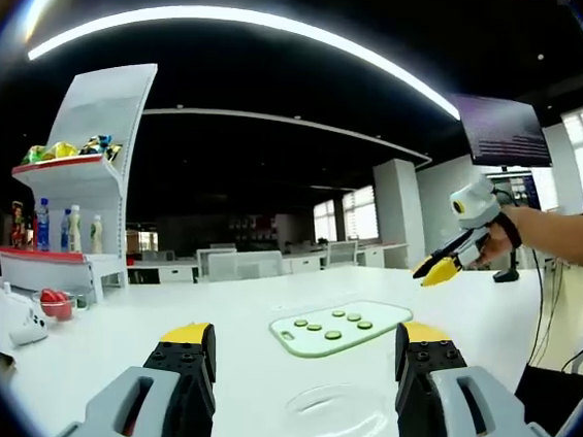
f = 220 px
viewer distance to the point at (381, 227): 4.72 m
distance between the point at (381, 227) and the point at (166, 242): 4.63 m
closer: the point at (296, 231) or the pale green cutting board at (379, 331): The pale green cutting board at (379, 331)
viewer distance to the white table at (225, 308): 0.59 m
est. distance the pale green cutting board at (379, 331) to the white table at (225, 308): 0.44 m
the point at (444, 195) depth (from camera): 4.20 m
